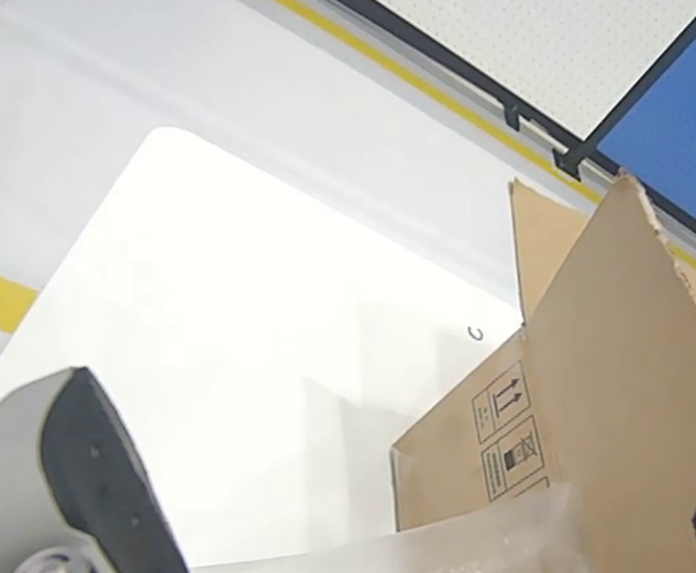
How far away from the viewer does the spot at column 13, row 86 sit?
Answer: It's roughly 4.7ft from the lens.
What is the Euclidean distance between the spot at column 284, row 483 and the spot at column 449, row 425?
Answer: 0.4ft
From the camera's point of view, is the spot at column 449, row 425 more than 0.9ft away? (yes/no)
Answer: Yes.
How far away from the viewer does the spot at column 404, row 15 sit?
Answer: Around 7.7ft.
